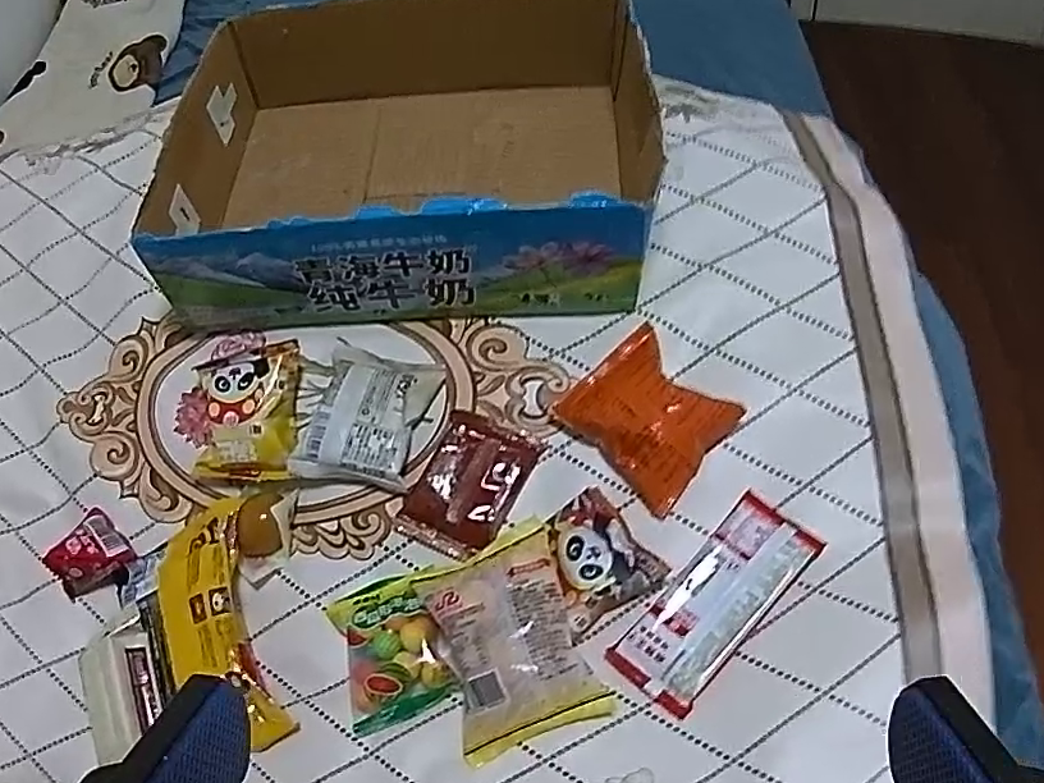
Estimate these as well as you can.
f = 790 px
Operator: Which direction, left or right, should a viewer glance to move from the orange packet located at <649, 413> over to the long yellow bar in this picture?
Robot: Left.
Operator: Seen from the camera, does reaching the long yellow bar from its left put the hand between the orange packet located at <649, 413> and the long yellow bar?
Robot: No.
